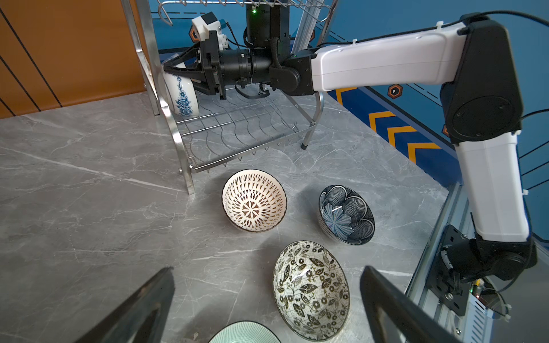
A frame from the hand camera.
Seen from my wrist camera, is the floral bowl at (309, 281) above or below my line, and how far, in cm? Number only. Use signs: + is down.
Answer: 21.2
Tell me which way, left or right, the TCP should go for the floral bowl at (309, 281).
Answer: right
In a straight line, how far is the lattice bowl at (254, 195) from the fingertips, in cm? Number only.
Answer: 28.9
What's the range from the camera to the floral bowl at (309, 281), in cm? Number only.
Answer: 31.8
